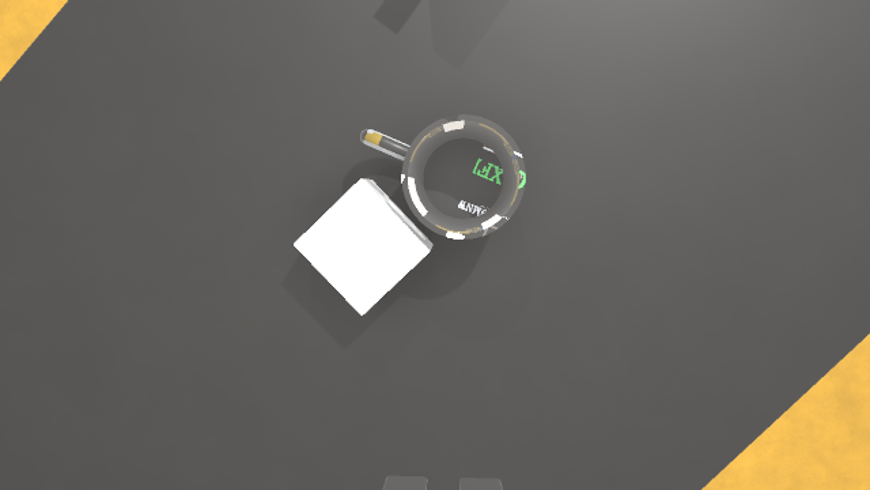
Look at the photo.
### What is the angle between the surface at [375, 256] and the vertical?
90 degrees

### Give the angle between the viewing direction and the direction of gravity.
6 degrees

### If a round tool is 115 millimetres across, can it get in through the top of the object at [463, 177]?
no

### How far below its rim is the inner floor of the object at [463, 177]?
61 millimetres

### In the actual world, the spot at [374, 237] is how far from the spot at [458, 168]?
81 millimetres

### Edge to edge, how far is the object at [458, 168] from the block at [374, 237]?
11 millimetres

